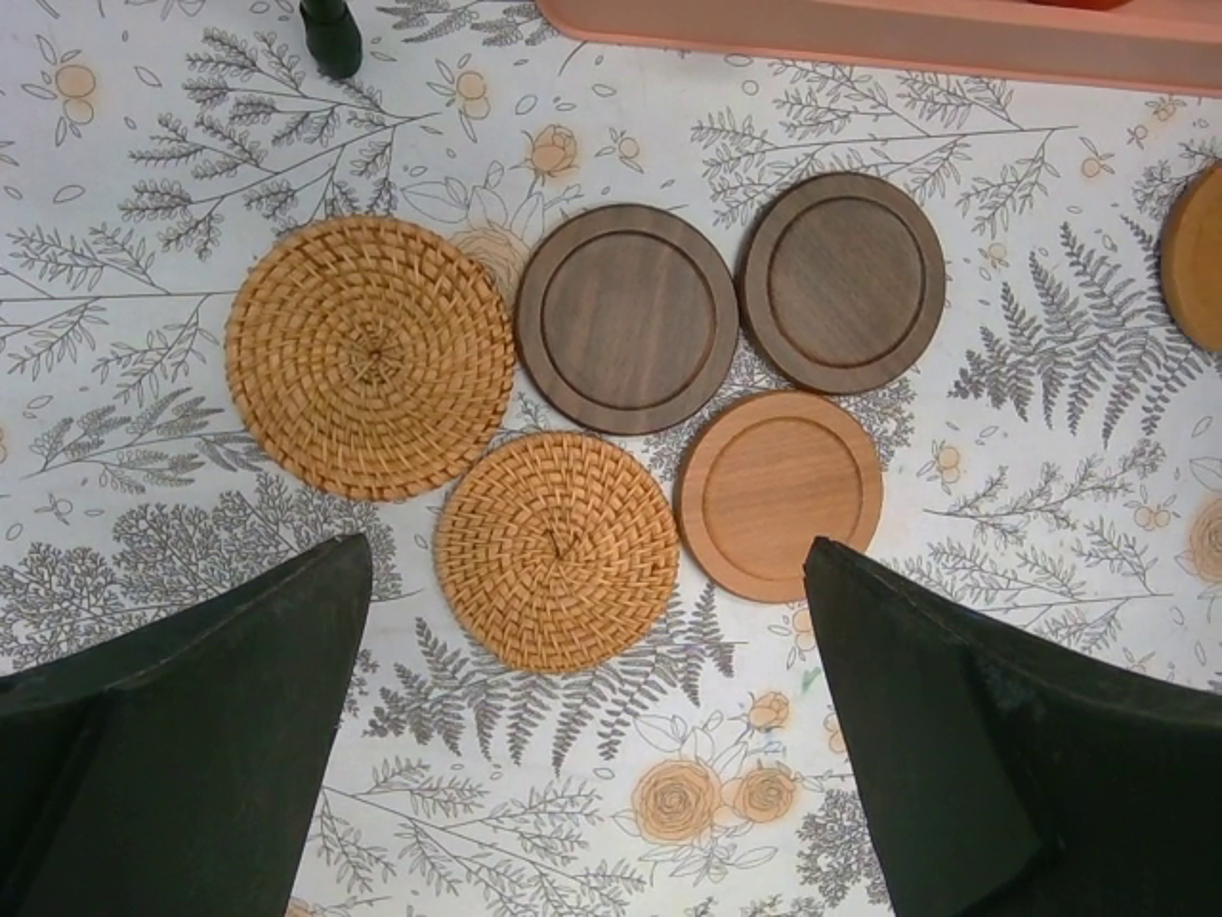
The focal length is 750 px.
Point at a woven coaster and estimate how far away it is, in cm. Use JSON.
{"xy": [367, 335], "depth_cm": 28.2}
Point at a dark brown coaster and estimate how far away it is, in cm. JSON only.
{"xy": [625, 295], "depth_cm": 29.3}
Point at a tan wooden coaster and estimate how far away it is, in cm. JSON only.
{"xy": [783, 472], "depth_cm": 31.2}
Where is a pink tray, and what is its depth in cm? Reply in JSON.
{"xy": [1152, 42], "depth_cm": 28.3}
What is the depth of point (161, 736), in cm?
7.9
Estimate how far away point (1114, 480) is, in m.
0.34
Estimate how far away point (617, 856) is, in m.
0.33
